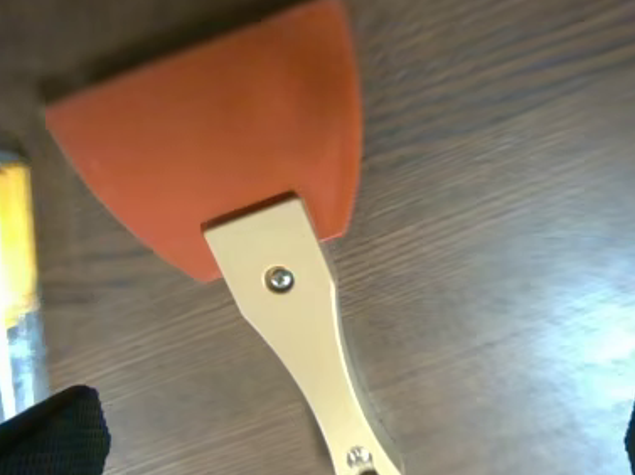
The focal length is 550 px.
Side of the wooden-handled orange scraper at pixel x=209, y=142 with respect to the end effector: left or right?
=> Left
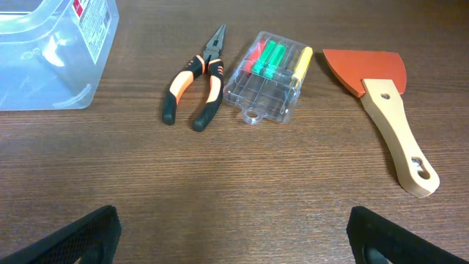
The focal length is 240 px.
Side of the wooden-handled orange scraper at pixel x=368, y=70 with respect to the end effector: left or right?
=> Right
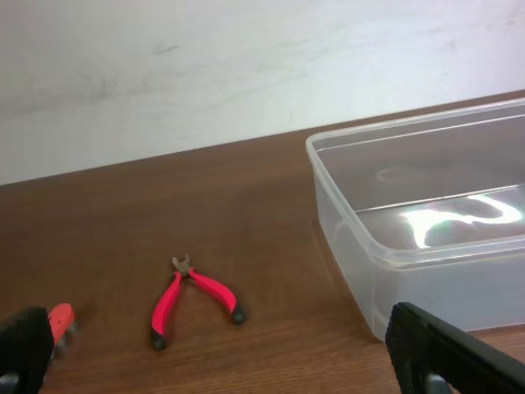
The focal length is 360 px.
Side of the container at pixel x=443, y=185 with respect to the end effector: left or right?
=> Right
